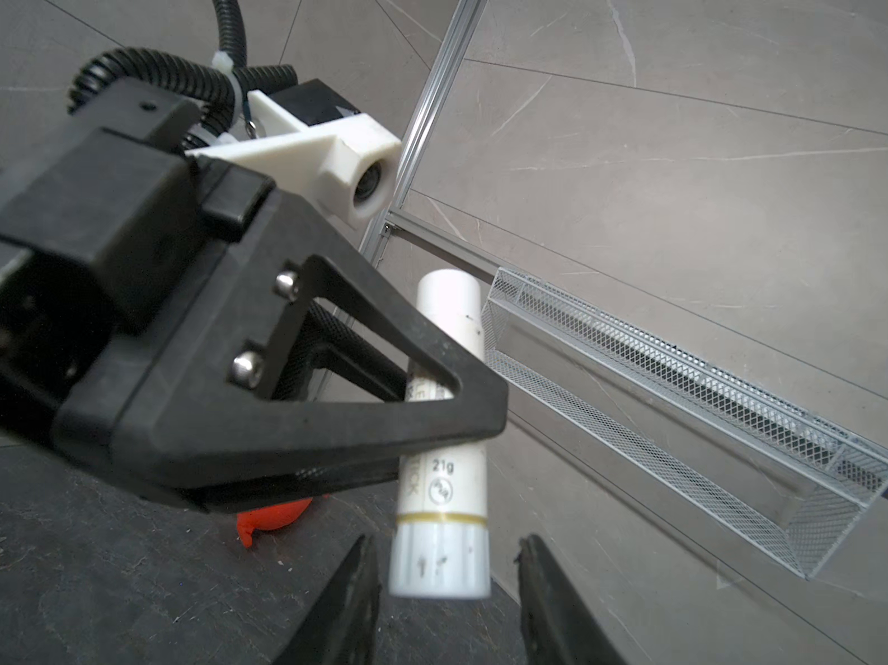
Q1. Along the viewing direction, how far away is the white glue stick, in centimetres?
A1. about 8.7 cm

Q2. Q: lateral offset of the white glue stick from the end effector's fingertips. [centimetres]
A2. 0.2 cm left

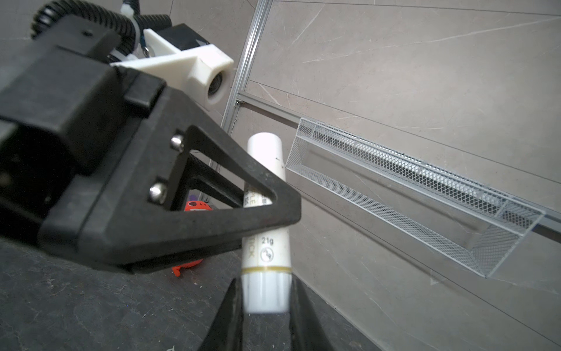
Q3. Along the viewing direction, how far away is the white glue stick, in centimetres?
A3. about 9.0 cm

